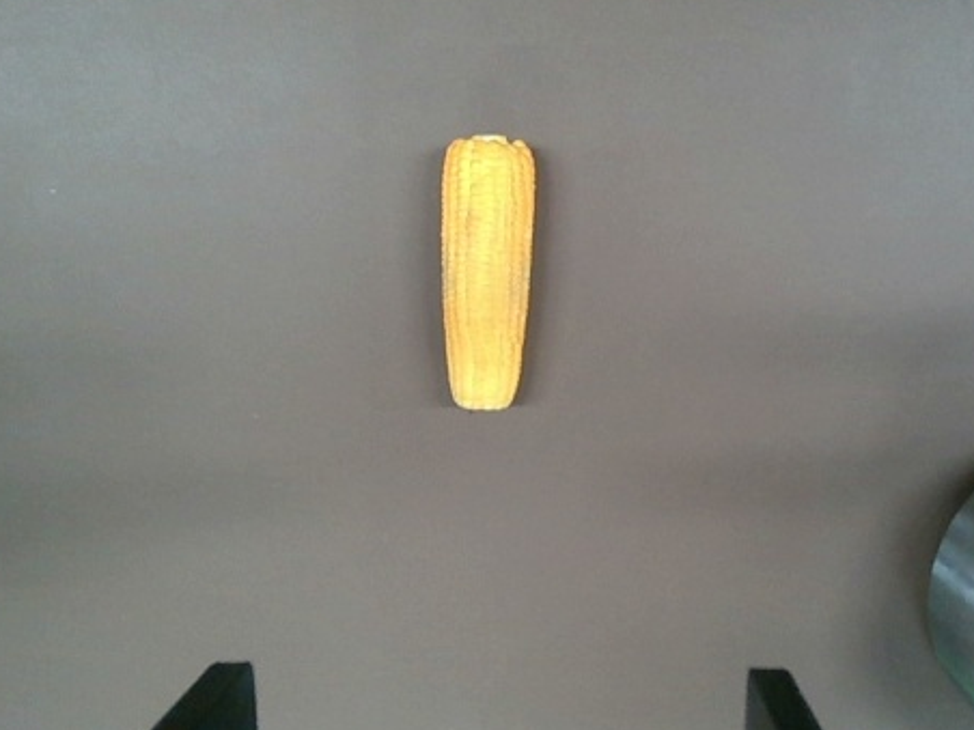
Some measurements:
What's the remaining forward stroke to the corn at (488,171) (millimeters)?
299 mm
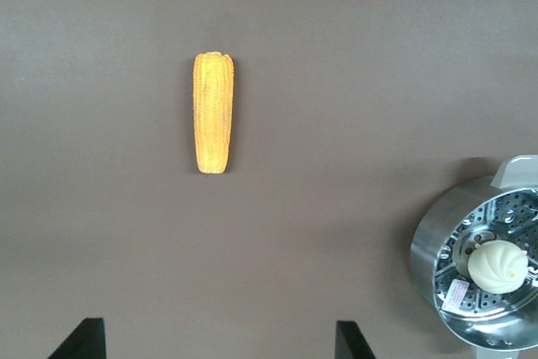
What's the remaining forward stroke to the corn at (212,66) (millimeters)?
338 mm
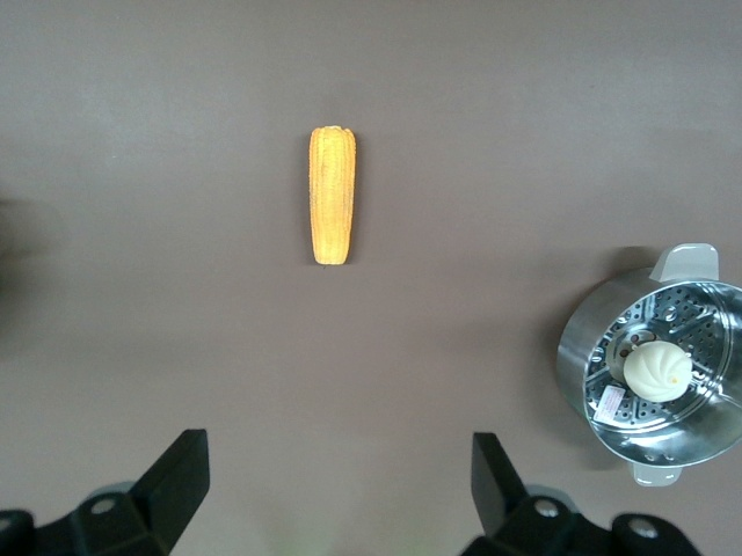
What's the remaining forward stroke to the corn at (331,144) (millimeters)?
339 mm
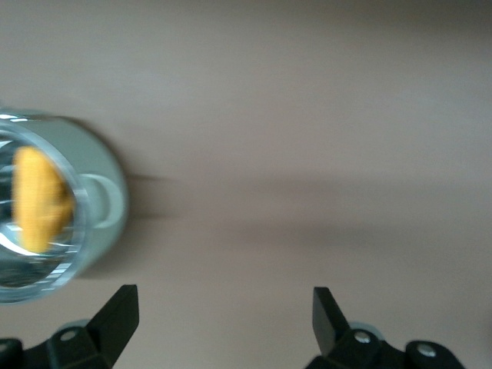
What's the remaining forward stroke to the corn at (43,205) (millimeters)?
264 mm
